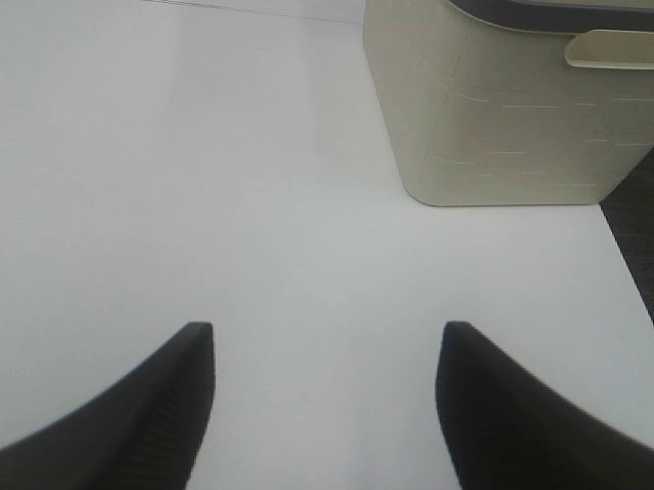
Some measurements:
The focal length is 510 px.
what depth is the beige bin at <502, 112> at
39 centimetres
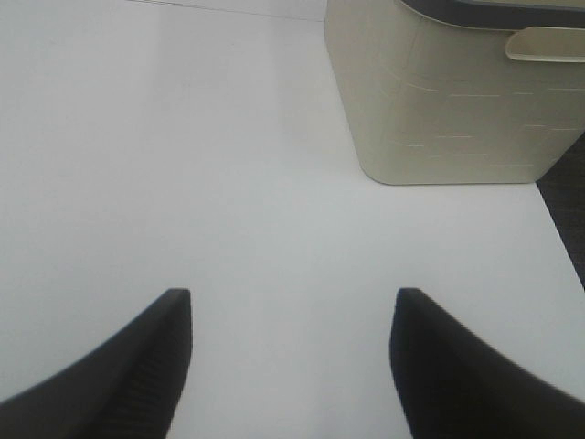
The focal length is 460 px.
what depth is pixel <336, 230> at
44 centimetres
